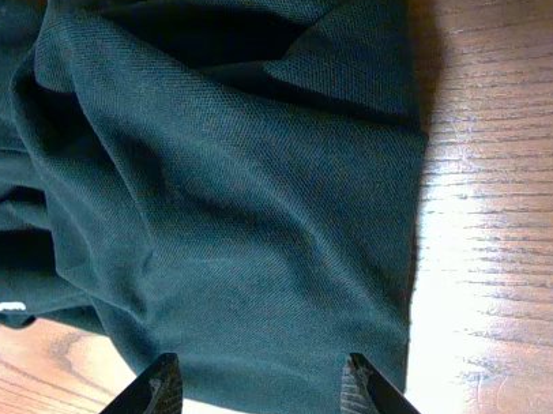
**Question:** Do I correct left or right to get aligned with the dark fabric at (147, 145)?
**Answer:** left

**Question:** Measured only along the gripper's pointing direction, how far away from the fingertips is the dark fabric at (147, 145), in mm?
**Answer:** 86

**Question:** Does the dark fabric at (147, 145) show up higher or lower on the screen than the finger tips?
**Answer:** higher

